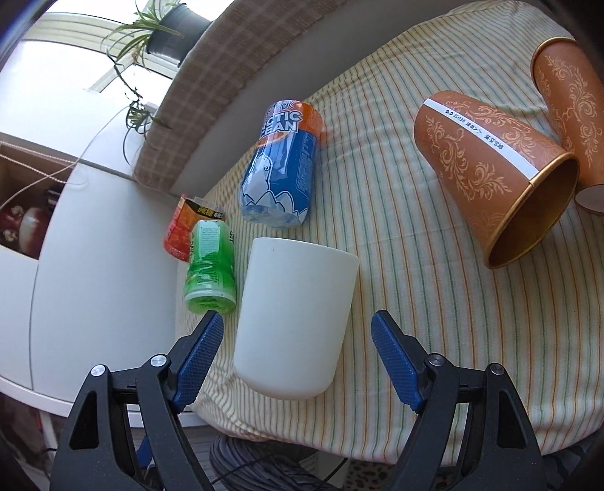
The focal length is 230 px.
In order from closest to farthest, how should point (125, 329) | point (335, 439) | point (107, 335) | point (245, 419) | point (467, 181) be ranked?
point (467, 181) < point (335, 439) < point (245, 419) < point (107, 335) < point (125, 329)

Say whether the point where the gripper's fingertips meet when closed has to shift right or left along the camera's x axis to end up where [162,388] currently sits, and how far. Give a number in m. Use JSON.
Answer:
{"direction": "left", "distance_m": 0.045}

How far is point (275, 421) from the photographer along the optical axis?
0.18 metres

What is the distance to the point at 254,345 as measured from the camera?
4.62 inches

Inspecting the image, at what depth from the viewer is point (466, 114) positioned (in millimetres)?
69

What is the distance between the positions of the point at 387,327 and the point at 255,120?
450 mm

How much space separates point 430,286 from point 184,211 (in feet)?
1.05

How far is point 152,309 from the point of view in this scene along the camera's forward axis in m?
0.48

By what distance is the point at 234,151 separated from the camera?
481 millimetres

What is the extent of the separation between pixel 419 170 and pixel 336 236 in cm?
8.3

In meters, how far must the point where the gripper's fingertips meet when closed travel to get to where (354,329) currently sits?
0.05

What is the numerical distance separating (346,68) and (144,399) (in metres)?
0.46

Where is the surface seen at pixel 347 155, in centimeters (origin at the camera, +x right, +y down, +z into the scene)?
(4.6, -8.8, 19.8)

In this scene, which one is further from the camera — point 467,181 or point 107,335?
point 107,335

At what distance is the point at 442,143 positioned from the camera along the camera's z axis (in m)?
0.08

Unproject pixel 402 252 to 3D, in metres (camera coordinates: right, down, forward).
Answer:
(0.068, 0.001, 0.142)

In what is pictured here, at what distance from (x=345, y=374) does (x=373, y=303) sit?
55 millimetres

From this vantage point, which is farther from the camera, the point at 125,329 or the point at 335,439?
the point at 125,329

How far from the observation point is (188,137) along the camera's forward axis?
1.397 feet

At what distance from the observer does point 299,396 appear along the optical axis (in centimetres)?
11.3

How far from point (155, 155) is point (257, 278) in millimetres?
523

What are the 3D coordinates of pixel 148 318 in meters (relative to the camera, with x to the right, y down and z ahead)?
(-0.360, 0.162, 0.460)

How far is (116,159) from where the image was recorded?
475 mm

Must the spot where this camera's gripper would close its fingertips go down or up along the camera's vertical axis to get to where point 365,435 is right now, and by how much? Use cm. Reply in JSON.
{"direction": "down", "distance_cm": 9.1}

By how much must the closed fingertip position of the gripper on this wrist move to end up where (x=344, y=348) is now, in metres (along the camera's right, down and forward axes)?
(0.032, 0.033, 0.024)

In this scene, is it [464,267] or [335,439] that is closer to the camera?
[464,267]

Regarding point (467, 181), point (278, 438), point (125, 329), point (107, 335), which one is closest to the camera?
point (467, 181)
